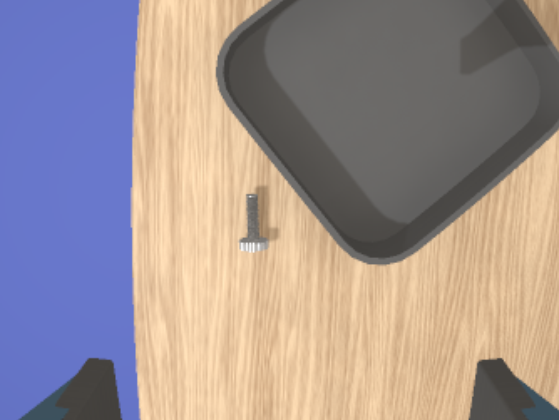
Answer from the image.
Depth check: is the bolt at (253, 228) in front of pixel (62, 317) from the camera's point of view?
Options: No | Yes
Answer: Yes
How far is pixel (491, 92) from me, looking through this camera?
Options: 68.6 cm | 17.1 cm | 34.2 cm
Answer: 34.2 cm
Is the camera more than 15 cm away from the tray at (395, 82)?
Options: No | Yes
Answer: Yes
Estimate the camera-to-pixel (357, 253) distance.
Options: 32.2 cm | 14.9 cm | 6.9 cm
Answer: 32.2 cm
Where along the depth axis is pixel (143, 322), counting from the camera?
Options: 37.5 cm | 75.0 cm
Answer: 37.5 cm
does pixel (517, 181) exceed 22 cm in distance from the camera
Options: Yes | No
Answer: Yes
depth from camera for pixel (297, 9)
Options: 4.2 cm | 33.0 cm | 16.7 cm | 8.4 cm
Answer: 33.0 cm
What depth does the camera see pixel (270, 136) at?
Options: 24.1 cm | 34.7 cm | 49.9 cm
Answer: 34.7 cm
